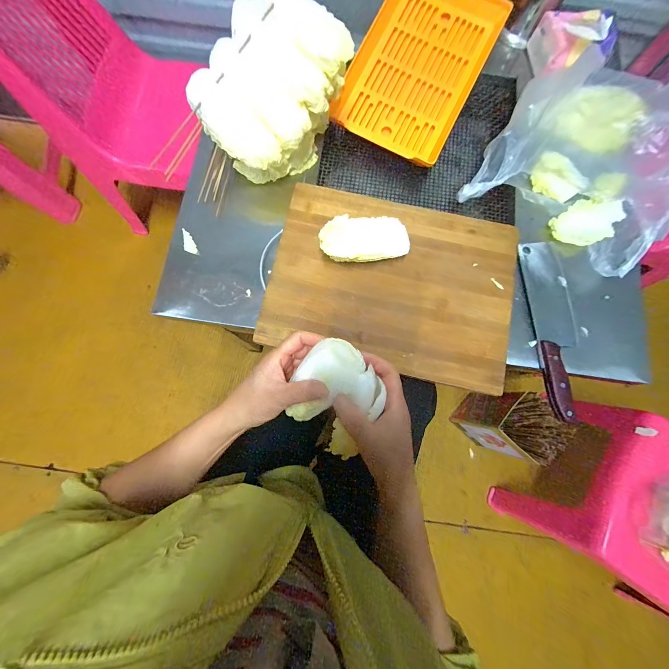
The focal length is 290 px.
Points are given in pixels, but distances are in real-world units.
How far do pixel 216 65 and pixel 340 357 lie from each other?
16.37 inches

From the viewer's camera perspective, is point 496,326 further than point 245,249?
No

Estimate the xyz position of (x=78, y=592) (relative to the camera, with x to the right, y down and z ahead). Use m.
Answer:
(-0.150, 0.151, 0.168)

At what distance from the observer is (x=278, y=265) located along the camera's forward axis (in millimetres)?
451

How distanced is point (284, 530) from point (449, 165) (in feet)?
2.104

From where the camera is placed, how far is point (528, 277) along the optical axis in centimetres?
47.2

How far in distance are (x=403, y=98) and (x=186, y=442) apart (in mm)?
674

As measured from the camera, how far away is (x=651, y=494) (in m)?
0.546

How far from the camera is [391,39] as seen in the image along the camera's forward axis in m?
0.547

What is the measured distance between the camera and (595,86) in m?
0.498

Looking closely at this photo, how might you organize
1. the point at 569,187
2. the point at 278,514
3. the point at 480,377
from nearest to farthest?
1. the point at 278,514
2. the point at 480,377
3. the point at 569,187

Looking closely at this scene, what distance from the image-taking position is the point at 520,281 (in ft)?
1.554

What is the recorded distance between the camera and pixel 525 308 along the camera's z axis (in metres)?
0.466

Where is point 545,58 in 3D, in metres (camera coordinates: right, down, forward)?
(0.390, -0.510, 0.533)

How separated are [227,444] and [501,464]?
0.817m

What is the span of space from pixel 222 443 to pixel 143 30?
0.990 metres

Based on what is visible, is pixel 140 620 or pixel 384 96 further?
pixel 384 96

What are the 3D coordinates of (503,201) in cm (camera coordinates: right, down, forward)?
(30.8, -24.2, 52.7)

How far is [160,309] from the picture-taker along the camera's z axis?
1.519 feet

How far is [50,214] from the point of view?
0.962 meters

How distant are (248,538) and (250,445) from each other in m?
0.193

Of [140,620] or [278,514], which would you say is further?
[278,514]

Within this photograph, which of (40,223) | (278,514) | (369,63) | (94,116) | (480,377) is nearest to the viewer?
(278,514)
